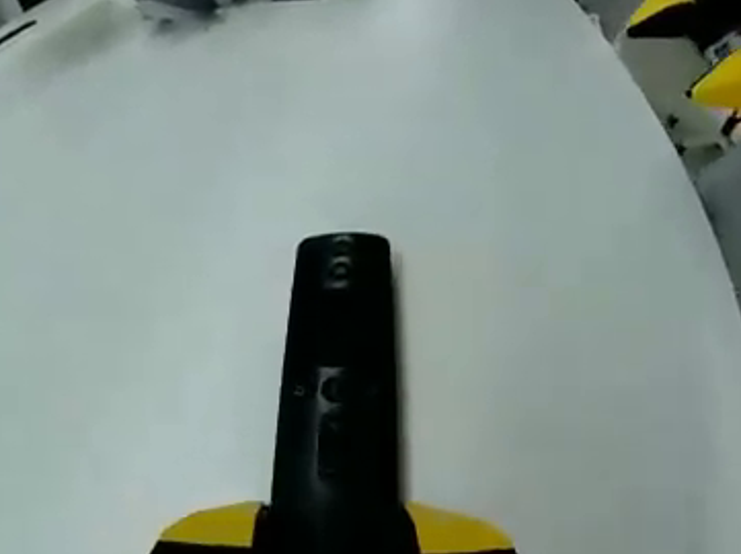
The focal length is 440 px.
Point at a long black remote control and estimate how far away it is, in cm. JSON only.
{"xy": [329, 536], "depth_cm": 9.9}
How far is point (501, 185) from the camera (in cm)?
21.1
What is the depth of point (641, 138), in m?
0.252
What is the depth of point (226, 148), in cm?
23.2
